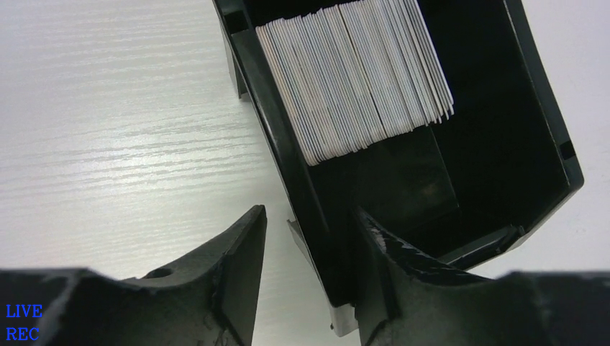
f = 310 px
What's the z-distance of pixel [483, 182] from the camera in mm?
approximately 182 millimetres

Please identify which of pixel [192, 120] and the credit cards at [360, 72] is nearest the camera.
the credit cards at [360, 72]

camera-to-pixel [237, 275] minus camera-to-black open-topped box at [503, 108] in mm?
approximately -58 millimetres

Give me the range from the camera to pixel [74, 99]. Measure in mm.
approximately 168 millimetres

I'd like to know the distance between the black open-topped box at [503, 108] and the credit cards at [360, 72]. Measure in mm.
approximately 82 millimetres

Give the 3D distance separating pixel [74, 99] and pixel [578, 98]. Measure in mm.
approximately 336 millimetres

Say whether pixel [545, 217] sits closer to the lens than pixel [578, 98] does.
yes

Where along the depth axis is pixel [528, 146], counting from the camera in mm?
approximately 146 millimetres

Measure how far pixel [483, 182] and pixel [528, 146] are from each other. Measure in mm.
approximately 41 millimetres

